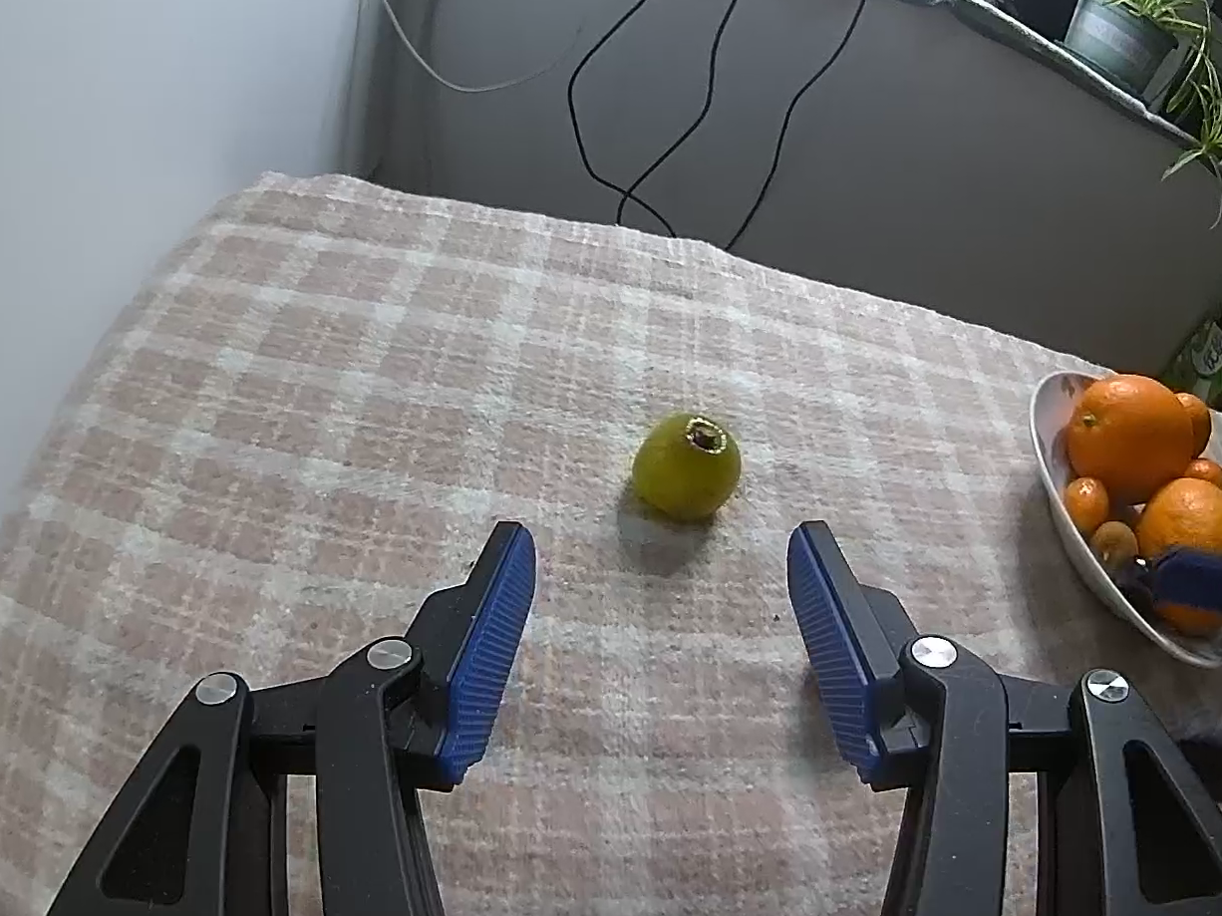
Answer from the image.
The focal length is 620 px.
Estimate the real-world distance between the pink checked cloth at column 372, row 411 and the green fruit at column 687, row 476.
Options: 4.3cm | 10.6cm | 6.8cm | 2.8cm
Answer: 10.6cm
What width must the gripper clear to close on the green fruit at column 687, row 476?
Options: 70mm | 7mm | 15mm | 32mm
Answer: 32mm
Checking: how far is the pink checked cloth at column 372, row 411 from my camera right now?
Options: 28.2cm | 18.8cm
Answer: 18.8cm
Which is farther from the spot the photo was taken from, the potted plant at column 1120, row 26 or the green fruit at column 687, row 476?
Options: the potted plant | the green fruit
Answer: the potted plant
